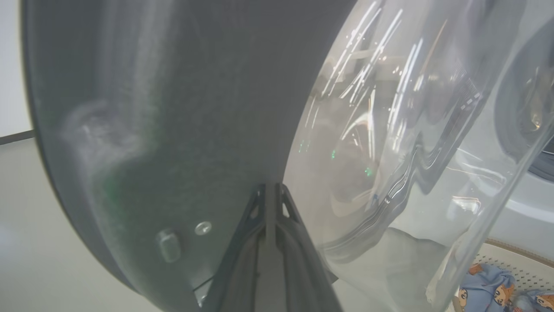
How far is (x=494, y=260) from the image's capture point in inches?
18.40

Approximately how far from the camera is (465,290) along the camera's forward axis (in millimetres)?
430

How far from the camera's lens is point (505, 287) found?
1.367 feet

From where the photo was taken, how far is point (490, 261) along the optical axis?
47.4 centimetres

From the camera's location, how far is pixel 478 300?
1.374ft

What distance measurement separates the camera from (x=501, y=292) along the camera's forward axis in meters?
0.41
